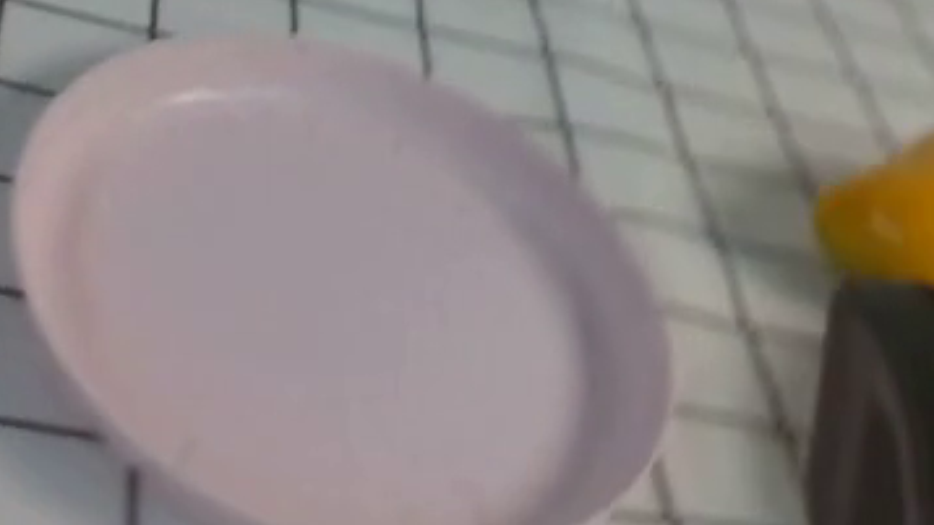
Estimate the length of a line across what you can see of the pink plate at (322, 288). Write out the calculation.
Real span ~ 18.0 cm
Edges: (23, 152), (646, 464)
Span in the image = sqrt((646 - 23)**2 + (464 - 152)**2) = 697 px
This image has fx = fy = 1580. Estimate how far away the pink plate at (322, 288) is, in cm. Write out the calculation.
Depth = focal length * real span / span in the image = 1580 * 18.0 / 697 = 40.8 cm
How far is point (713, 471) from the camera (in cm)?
43.6
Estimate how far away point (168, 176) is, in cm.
44.5
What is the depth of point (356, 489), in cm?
38.6
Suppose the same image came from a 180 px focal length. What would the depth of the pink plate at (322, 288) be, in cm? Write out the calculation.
Depth = focal length * real span / span in the image = 180 * 18.0 / 697 = 4.6 cm
